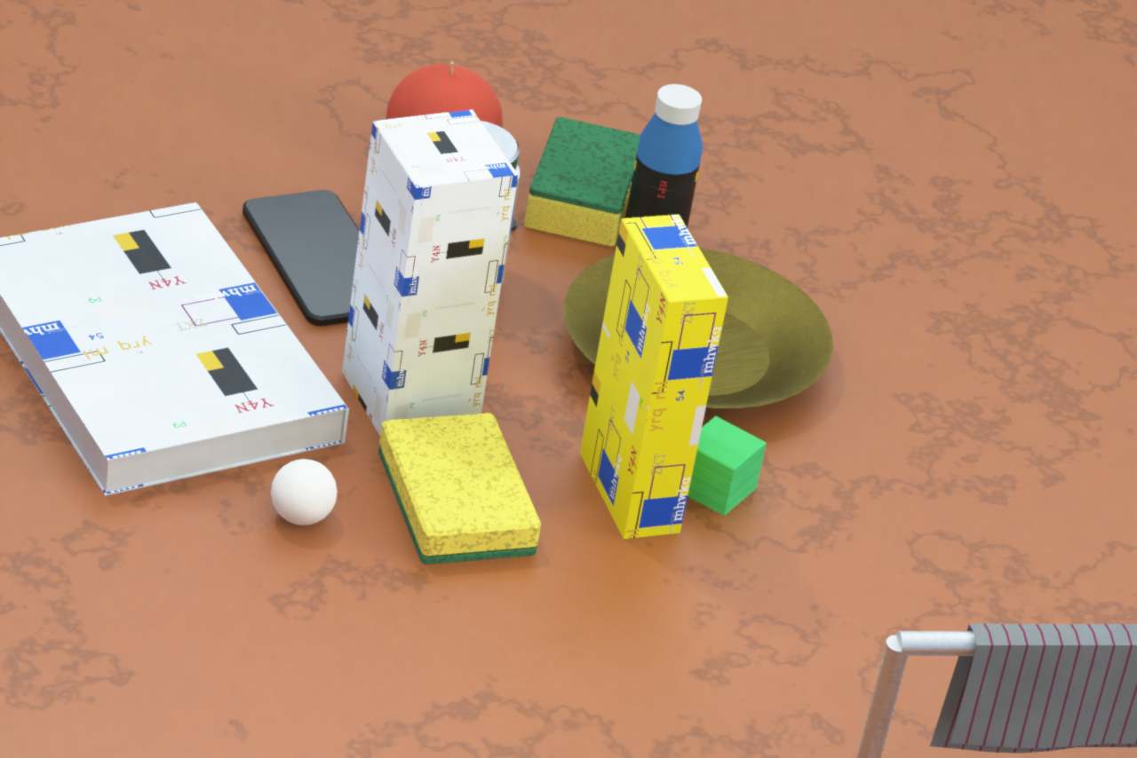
When you look at this picture and think about how far things are from the camera, which would you say is nearer, the spot at (x=1000, y=663) or the book located at (x=160, y=350)?
a. the spot at (x=1000, y=663)
b. the book located at (x=160, y=350)
=> a
In terms of distance to the camera, which is greater: the spot at (x=663, y=294) or the bottle located at (x=668, y=157)?
a. the bottle located at (x=668, y=157)
b. the spot at (x=663, y=294)
=> a
Measure the book located at (x=160, y=350) to the bottle located at (x=668, y=157), straight line.
a. 0.74 meters
b. 0.38 meters
=> b
Under 3.1 meters from the camera, the spot at (x=817, y=339)?
a. No
b. Yes
=> b
What is the depth value of the box located at (x=428, y=267)?
a. 2.06 meters
b. 3.37 meters
=> a
How far back from the lens is the spot at (x=718, y=260)?
a. 1.13 meters
b. 2.31 meters
c. 1.61 meters
=> b
What is the distance between the box located at (x=428, y=267) and the spot at (x=817, y=339), measured point to point?
a. 0.32 meters
b. 0.60 meters
c. 2.07 meters
d. 1.11 meters
=> a
